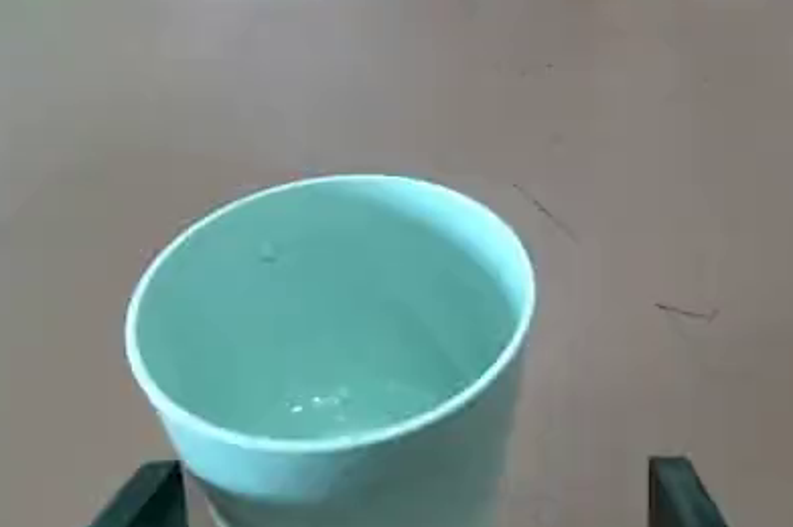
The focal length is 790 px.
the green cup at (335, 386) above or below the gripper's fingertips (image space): above
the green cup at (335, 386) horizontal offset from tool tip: 1.0 inches left
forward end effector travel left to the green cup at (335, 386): 2.0 inches
